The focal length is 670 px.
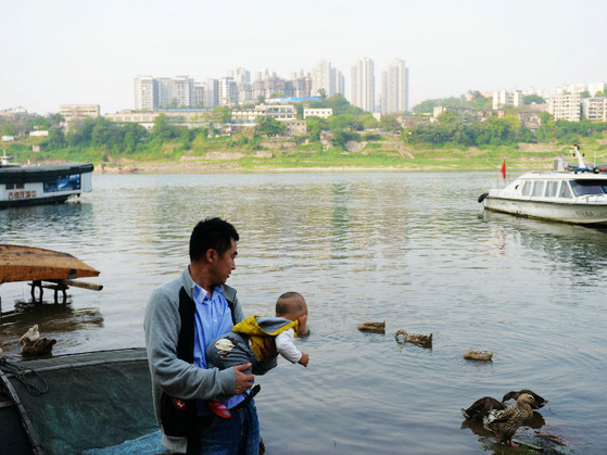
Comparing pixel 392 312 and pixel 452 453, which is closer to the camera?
pixel 452 453

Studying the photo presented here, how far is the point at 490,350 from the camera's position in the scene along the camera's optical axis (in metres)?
11.2

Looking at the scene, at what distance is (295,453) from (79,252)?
20.3 meters

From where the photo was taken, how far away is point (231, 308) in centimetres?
423

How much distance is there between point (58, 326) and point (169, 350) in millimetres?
10774

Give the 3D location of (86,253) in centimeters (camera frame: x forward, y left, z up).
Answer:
(2537, 807, -97)

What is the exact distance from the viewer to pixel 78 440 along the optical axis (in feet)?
18.6

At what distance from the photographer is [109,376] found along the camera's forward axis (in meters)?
6.27

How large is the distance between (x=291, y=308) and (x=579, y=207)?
30.0 metres

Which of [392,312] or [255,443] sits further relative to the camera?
[392,312]

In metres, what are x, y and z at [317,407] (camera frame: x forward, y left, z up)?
(8.59, -0.18, -2.30)

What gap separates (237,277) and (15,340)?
7520 millimetres

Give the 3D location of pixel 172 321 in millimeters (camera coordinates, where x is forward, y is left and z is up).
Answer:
(3786, 731, -527)

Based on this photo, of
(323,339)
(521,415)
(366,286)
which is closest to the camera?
(521,415)

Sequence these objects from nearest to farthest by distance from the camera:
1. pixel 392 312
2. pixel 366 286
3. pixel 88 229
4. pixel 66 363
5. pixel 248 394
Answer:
pixel 248 394, pixel 66 363, pixel 392 312, pixel 366 286, pixel 88 229

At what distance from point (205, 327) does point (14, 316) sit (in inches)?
476

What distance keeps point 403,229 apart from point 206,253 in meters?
29.4

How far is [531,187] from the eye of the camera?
36.7 m

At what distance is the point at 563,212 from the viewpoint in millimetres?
32579

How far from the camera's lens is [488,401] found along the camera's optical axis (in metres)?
7.88

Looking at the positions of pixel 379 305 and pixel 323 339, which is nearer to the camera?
pixel 323 339

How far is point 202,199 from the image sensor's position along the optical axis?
61.3 m

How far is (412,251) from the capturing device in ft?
81.1
